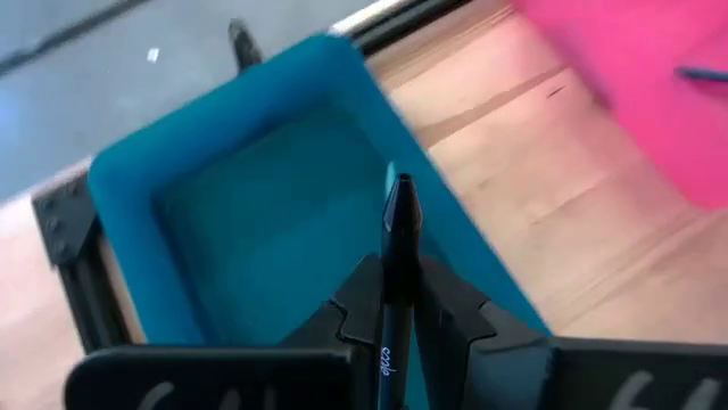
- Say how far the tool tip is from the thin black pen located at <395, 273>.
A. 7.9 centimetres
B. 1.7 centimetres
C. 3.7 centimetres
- B
